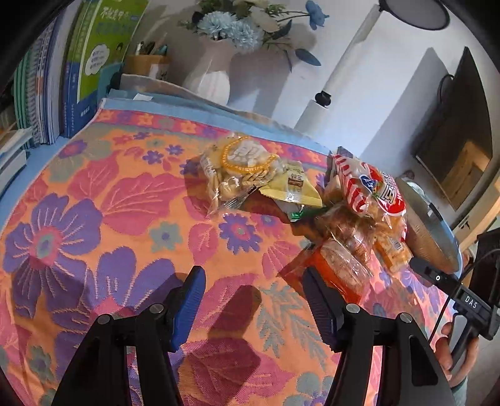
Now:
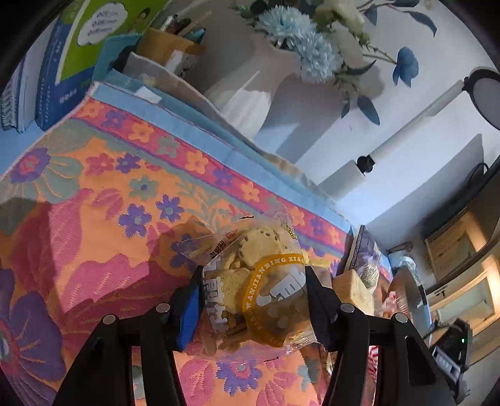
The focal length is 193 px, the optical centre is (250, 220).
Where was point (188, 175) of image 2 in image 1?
[184, 134]
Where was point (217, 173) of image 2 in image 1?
[205, 131]
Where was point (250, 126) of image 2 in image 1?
[219, 96]
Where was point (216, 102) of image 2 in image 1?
[190, 88]
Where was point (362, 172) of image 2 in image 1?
[323, 105]
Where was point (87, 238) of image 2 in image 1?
[123, 169]
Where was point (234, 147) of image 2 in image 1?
[212, 112]
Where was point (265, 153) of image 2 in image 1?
[237, 111]
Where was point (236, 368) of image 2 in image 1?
[236, 231]
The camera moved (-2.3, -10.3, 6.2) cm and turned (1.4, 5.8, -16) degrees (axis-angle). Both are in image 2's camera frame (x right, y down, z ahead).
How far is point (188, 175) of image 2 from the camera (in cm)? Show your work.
In image 1: (184, 134)
Lens distortion: too large to triangulate
Estimated depth ≈ 18.9 cm
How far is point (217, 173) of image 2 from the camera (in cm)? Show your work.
In image 1: (205, 131)
Lens distortion: too large to triangulate
Estimated depth ≈ 21.7 cm
